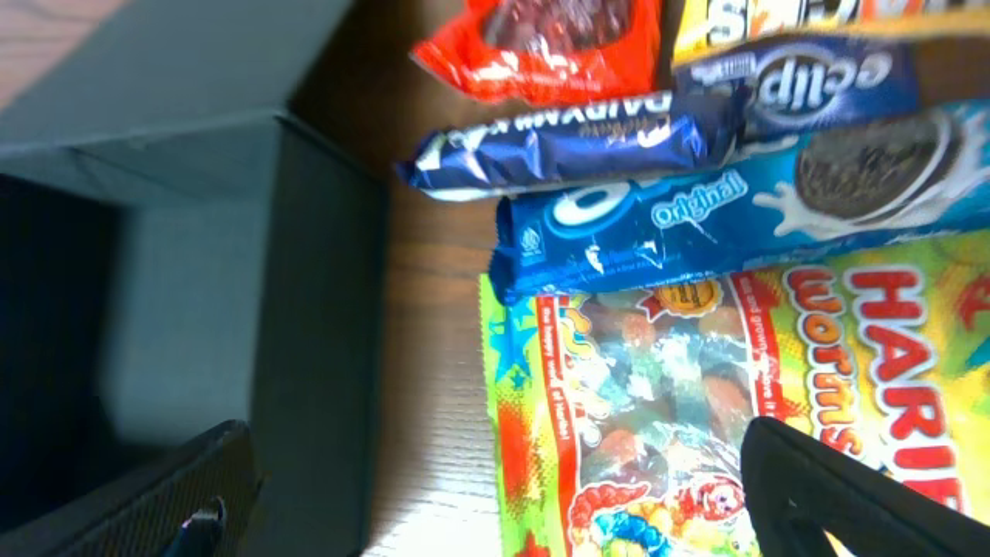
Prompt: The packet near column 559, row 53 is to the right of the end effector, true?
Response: yep

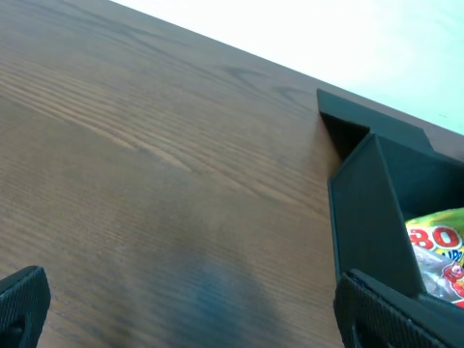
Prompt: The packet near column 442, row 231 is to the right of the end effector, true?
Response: yep

